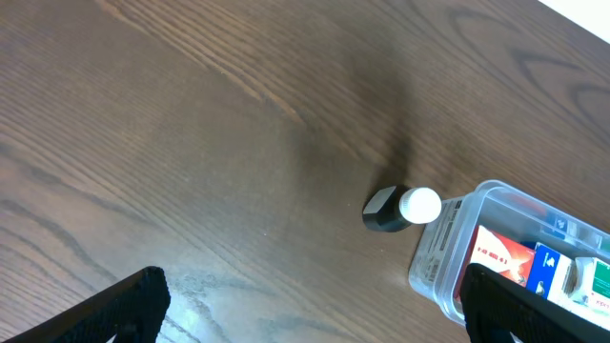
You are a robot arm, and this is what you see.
(1) The white cap at <420, 205> sits toward which compass direction, west or east, if this photo was taken with the camera level and looking south?
(A) west
(B) east
Solution: A
(2) For a narrow frame that holds only half the photo, right or left, which half should go in so the white cap at <420, 205> is excluded?
(A) right
(B) left
Solution: B
(3) Which side should I shove the container at <498, 208> from, left or right, so it slides out of the frame across the more distant side edge?
(A) right
(B) left
Solution: A
